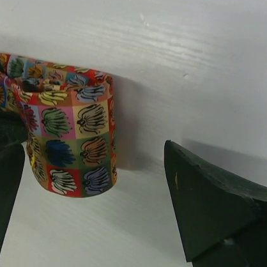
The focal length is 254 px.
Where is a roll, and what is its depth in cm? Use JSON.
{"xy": [75, 145], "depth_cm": 14.8}
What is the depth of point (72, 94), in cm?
13.8
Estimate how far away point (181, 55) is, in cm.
15.3
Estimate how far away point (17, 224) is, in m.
0.26
